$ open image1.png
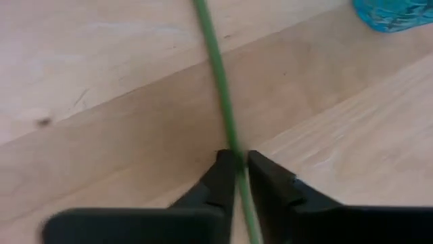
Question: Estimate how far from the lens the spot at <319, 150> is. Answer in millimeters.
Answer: I'd say 84 mm.

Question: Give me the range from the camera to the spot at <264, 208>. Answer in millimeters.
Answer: 80 mm or so.

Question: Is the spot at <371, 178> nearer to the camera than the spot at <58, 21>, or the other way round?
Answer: Should be the spot at <58, 21>.

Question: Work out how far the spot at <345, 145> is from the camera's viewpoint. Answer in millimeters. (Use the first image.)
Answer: The depth is 86 mm.

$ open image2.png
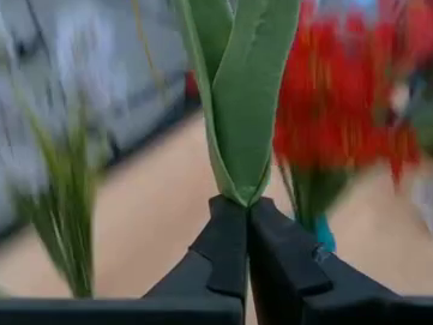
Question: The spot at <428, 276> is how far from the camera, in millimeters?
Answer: Estimated at 436 mm.

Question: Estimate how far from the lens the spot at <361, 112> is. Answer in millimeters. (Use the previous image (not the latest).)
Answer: Roughly 84 mm from the viewpoint.

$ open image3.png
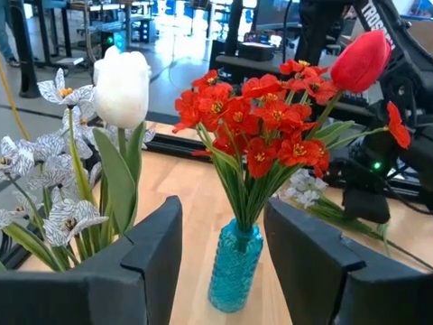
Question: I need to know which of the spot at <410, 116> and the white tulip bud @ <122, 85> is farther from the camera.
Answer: That's the spot at <410, 116>.

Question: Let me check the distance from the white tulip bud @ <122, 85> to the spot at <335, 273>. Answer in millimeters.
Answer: roughly 152 mm

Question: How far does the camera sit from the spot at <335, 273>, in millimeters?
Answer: Around 63 mm.

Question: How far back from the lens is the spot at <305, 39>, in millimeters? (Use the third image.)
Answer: Estimated at 570 mm.

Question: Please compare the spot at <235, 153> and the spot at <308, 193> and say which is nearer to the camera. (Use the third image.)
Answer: The nearer one is the spot at <235, 153>.

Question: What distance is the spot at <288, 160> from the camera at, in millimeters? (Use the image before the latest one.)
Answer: Depth: 218 mm.

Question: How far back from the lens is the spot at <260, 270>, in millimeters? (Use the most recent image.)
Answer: Somewhere near 457 mm.

